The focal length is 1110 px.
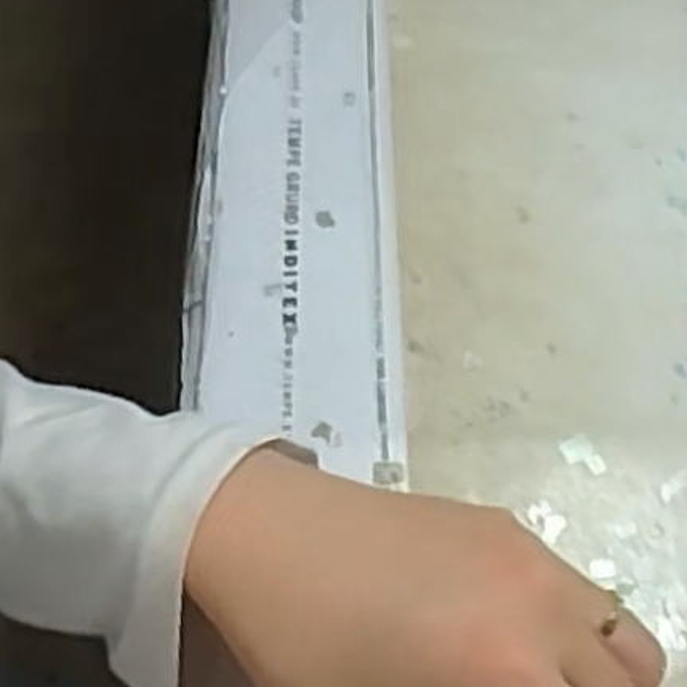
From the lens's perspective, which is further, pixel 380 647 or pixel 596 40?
pixel 596 40

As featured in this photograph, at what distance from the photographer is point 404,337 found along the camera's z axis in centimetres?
37.1

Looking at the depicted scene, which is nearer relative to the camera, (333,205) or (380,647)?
(380,647)

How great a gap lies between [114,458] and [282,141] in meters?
0.164

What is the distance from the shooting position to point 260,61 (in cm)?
43.1

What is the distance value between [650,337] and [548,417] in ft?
0.162

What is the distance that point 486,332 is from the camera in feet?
1.230

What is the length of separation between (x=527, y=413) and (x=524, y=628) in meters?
0.116

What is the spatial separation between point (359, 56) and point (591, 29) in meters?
0.099

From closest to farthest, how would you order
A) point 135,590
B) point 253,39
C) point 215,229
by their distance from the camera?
point 135,590 < point 215,229 < point 253,39

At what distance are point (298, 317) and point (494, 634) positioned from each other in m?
0.153

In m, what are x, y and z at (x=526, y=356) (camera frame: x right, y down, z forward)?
(0.061, 0.004, 0.369)

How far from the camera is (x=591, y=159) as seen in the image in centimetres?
41.2

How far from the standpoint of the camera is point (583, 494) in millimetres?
345

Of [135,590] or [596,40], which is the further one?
[596,40]

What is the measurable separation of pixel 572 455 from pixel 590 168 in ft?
0.391

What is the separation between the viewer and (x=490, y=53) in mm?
439

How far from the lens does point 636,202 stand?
401mm

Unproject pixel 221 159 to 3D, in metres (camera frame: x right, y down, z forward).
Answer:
(-0.045, -0.070, 0.413)

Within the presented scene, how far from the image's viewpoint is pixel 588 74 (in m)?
0.434

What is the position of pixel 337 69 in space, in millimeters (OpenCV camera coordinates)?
(-2, -109, 430)

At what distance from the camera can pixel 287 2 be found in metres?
0.448

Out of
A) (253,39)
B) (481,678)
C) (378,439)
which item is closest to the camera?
(481,678)
